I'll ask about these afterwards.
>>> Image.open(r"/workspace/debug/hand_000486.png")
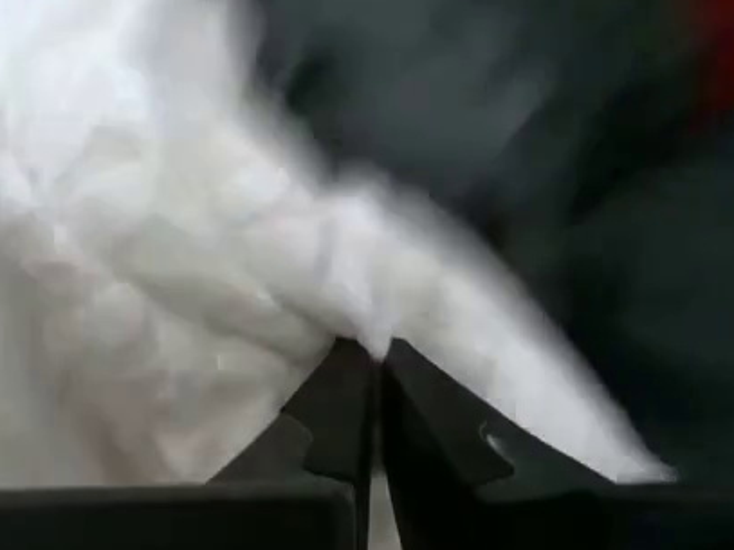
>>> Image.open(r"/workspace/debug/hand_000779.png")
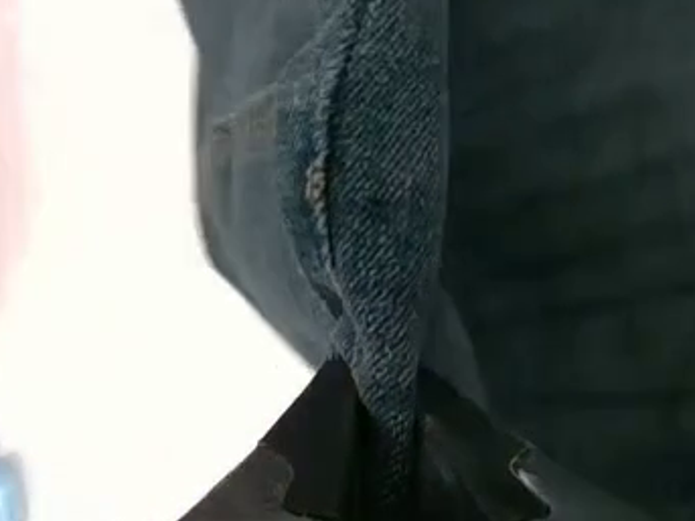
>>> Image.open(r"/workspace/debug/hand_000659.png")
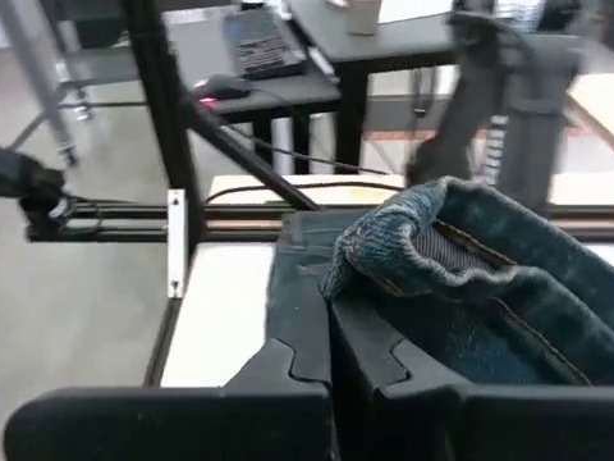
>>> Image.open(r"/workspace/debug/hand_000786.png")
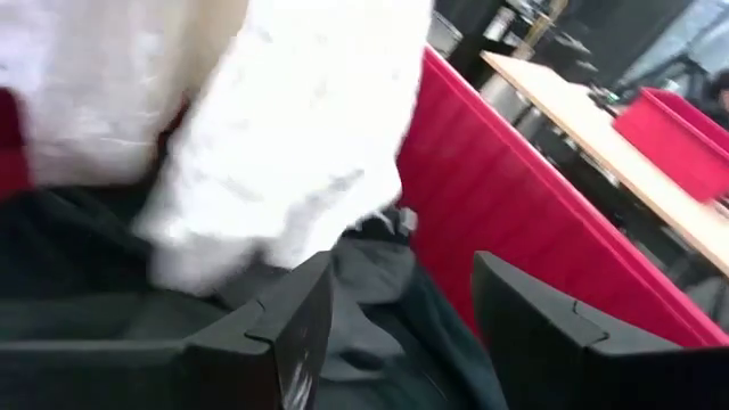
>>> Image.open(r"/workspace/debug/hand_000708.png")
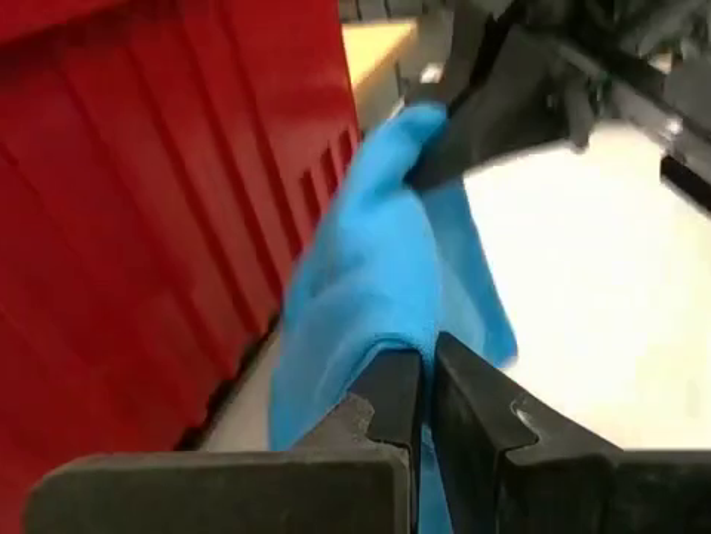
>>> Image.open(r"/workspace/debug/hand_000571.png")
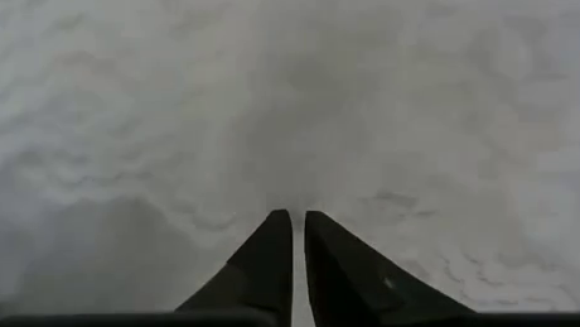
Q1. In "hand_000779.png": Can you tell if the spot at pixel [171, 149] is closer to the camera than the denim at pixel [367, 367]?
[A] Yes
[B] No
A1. B

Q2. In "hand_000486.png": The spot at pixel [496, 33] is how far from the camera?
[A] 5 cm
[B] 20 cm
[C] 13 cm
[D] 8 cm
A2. B

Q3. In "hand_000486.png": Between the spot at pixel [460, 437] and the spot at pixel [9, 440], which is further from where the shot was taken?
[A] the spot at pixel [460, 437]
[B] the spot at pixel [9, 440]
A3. B

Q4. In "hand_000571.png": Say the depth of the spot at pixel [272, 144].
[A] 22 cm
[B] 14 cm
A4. B

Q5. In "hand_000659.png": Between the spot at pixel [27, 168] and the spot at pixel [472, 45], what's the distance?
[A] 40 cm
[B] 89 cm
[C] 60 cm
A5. C

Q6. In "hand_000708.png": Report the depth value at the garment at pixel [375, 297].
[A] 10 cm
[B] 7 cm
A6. A

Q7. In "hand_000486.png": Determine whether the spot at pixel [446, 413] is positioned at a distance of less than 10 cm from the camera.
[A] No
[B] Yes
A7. B

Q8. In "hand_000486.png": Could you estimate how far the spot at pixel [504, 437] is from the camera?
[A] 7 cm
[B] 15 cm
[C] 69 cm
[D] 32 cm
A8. A

